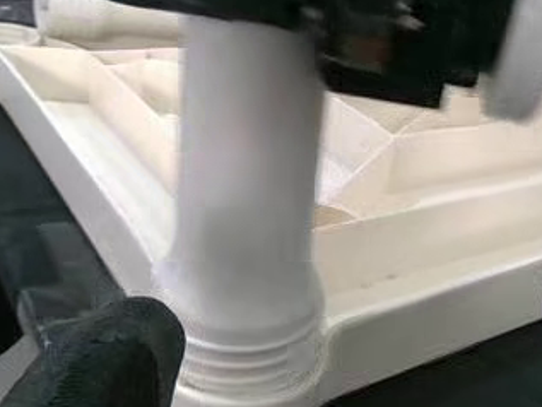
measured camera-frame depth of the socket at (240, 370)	19 centimetres.
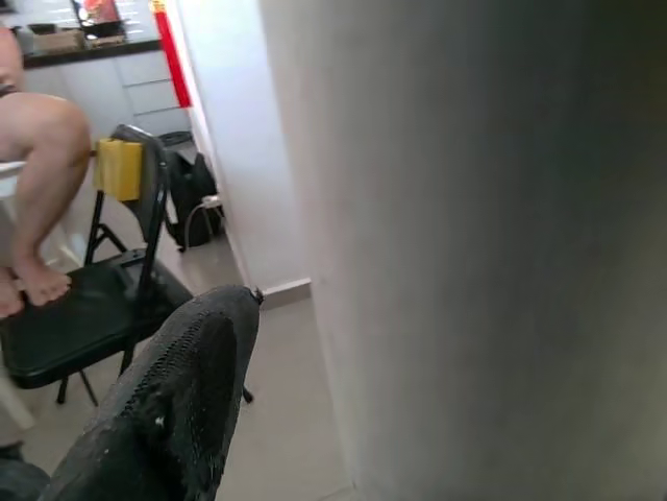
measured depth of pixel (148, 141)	97 centimetres.
